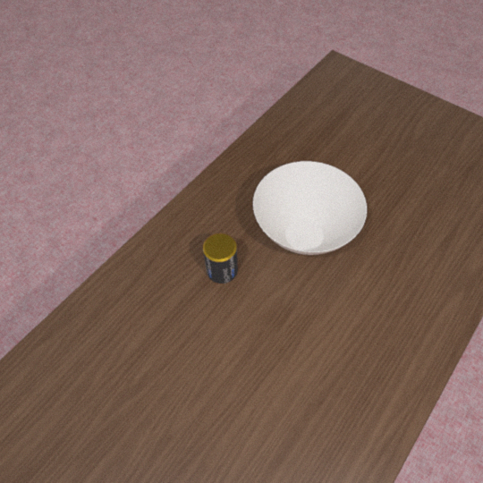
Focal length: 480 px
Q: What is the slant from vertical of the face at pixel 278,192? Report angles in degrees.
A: 32
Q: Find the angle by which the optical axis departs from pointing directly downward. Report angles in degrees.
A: 33
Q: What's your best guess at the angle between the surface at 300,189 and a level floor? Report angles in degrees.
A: 57
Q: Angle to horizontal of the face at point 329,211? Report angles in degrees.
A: 54
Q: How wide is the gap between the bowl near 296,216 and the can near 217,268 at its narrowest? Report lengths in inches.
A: 2.5
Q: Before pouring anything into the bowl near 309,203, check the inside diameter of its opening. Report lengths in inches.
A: 10.0
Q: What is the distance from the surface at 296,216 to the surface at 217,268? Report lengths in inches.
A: 10.7
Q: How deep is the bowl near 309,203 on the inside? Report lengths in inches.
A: 5.0
